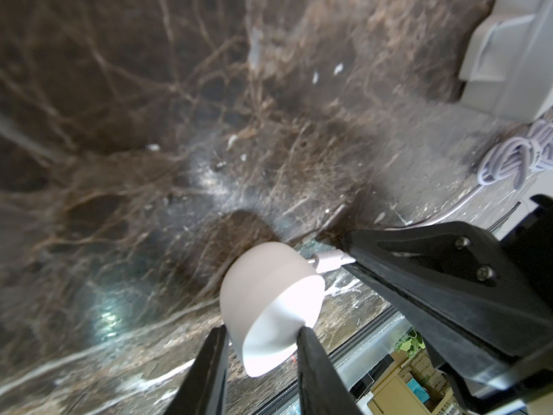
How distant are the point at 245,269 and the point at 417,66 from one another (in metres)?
0.100

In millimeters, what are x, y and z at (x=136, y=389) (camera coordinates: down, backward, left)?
(77, -101, 63)

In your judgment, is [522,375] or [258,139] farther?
[522,375]

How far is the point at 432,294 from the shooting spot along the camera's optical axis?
4.34 inches

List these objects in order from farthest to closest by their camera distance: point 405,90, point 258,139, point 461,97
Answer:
point 461,97, point 405,90, point 258,139

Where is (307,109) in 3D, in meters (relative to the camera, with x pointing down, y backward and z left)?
(-0.029, -0.074, -0.009)

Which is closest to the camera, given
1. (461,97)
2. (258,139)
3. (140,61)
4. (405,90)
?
(140,61)

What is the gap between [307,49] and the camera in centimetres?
6.4

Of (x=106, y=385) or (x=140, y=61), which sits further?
(x=106, y=385)

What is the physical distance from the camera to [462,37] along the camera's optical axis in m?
0.103

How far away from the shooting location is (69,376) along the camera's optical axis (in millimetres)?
74

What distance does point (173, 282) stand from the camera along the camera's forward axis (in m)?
0.079

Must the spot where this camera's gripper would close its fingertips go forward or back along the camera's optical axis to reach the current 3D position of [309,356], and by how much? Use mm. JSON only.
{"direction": "back", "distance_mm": 18}

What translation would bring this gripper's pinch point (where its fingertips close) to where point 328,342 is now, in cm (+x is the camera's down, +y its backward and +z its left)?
(9.0, -16.8, -6.3)

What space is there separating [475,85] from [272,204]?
0.389 feet

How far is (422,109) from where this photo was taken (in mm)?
116

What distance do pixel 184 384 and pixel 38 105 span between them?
7.0cm

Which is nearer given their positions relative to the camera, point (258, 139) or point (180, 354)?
point (258, 139)

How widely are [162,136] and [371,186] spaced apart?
10.6 centimetres

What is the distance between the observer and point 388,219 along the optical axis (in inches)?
6.49

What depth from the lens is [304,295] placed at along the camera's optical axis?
0.087m

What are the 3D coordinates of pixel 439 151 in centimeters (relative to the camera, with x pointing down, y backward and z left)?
(-3.3, -15.4, -10.2)

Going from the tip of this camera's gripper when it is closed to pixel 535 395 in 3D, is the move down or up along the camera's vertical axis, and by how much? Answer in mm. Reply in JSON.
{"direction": "down", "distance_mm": 30}

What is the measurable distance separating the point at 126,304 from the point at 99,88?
0.061m

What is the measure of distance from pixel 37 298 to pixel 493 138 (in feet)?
0.946

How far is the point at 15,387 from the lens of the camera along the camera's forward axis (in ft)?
0.211

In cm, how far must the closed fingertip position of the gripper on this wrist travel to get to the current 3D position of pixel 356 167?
8.1
